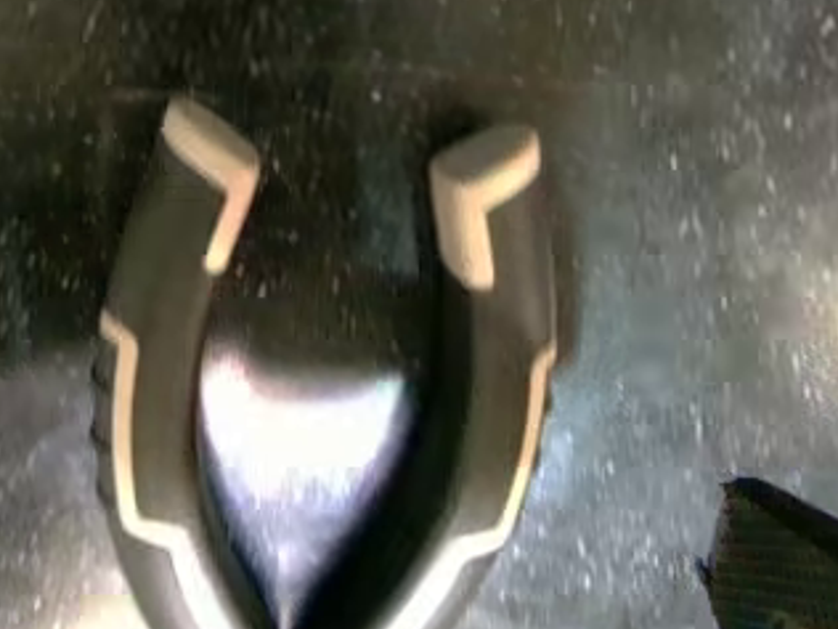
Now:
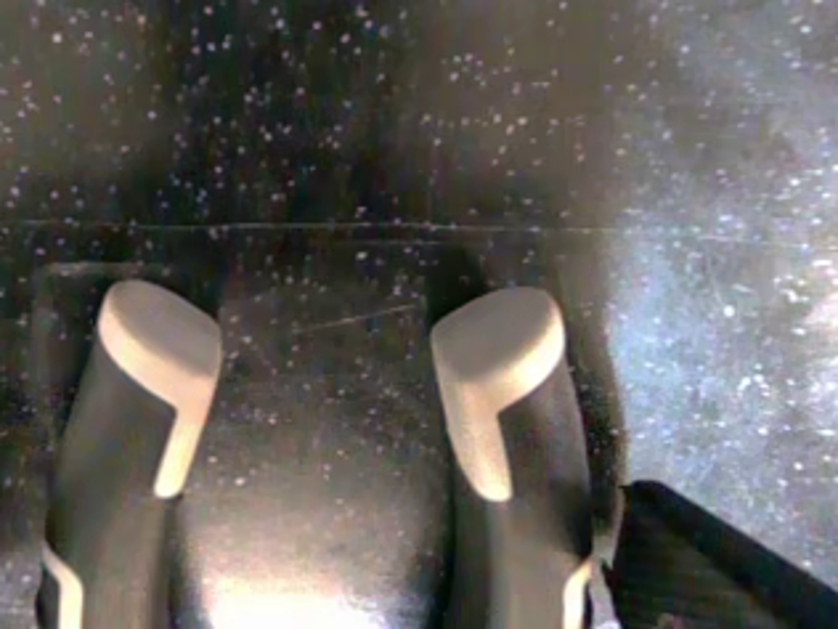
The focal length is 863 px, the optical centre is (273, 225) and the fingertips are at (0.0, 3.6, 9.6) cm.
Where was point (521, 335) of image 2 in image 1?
[506, 152]
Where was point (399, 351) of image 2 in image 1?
[402, 181]
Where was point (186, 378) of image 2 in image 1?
[236, 168]
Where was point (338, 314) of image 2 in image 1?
[353, 146]
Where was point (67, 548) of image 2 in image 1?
[125, 318]
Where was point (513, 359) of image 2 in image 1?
[500, 168]
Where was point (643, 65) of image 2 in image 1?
out of view
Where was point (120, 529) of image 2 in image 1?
[174, 297]
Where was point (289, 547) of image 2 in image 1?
[301, 352]
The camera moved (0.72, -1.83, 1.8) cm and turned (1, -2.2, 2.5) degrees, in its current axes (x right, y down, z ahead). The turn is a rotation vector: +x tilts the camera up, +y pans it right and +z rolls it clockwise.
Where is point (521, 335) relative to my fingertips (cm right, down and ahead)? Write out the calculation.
Match in image 1: (506, 152)
Lens distortion: small
Without the rotation = (506, 152) rotated by (-1, 2.2, -2.5) degrees = (538, 156)
Parallax in y = 156 - 335 = -179 px
Pixels from centre = 156 - 225 = -69 px
Depth = (focal length * move down - pixels from centre * move ahead) / parallax = (863 * (-1.83) - (-69) * 1.8) / (-179) = (-1579.29 - (-124.2)) / (-179) = -1455.09 / (-179) = 8.1 cm
Right of the camera = (x - centre x) * depth / focal length = (521 - 273) * 8.1 / 863 = 2.3 cm
Down from the camera = (y - centre y) * depth / focal length = (335 - 225) * 8.1 / 863 = 1.0 cm
Offset = (right, down, depth) - fingertips = (2.3, 1.0, 8.1) - (0.0, 3.6, 9.6) = (2.3, -2.6, -1.5) cm
Between the fingers? no
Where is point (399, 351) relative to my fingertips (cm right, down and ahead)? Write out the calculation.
Match in image 1: (402, 181)
Lens distortion: small
Without the rotation = (402, 181) rotated by (-1, 2.2, -2.5) degrees = (434, 190)
Parallax in y = 190 - 351 = -161 px
Pixels from centre = 190 - 225 = -35 px
Depth = (focal length * move down - pixels from centre * move ahead) / parallax = (863 * (-1.83) - (-35) * 1.8) / (-161) = (-1579.29 - (-63)) / (-161) = -1516.29 / (-161) = 9.4 cm
Right of the camera = (x - centre x) * depth / focal length = (399 - 273) * 9.4 / 863 = 1.4 cm
Down from the camera = (y - centre y) * depth / focal length = (351 - 225) * 9.4 / 863 = 1.4 cm
Offset = (right, down, depth) - fingertips = (1.4, 1.4, 9.4) - (0.0, 3.6, 9.6) = (1.4, -2.2, -0.2) cm
Between the fingers? no
